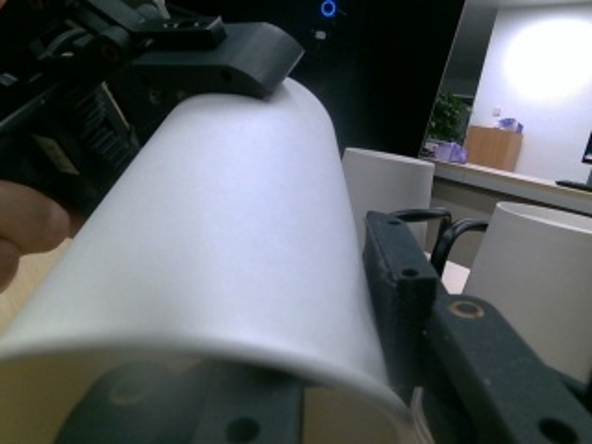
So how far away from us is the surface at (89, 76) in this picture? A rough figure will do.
0.13m

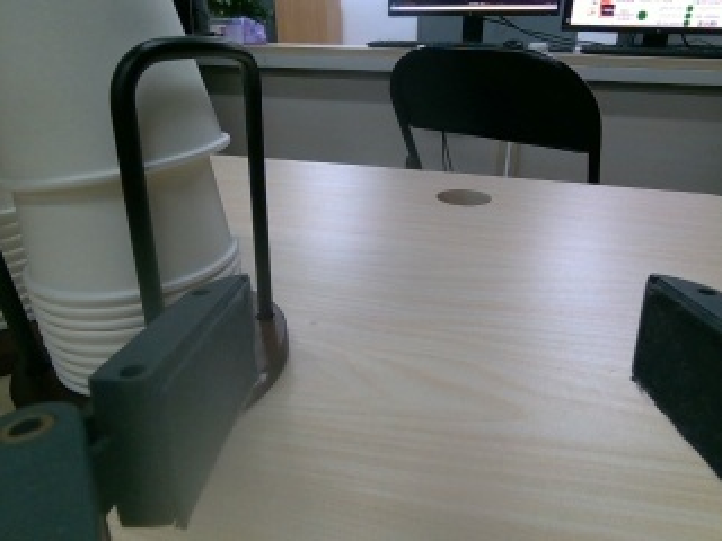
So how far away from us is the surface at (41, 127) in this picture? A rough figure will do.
0.15m

